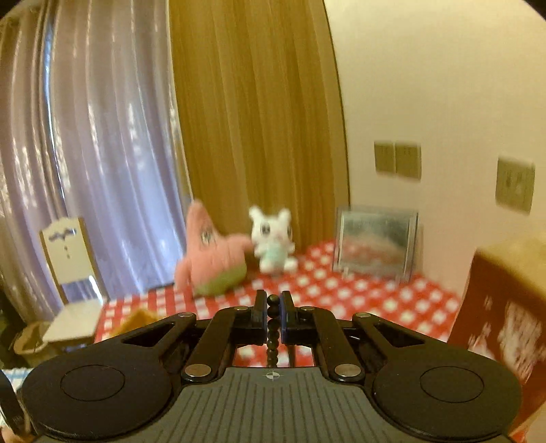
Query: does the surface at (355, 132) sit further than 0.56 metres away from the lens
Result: Yep.
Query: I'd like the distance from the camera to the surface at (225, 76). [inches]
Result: About 22.9 inches.
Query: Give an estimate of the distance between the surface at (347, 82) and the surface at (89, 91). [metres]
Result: About 1.389 metres.
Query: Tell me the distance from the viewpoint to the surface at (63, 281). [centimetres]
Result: About 120.2 centimetres.
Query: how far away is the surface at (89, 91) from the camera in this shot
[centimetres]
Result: About 101.4 centimetres.
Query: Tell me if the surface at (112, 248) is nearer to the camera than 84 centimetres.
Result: Nope.
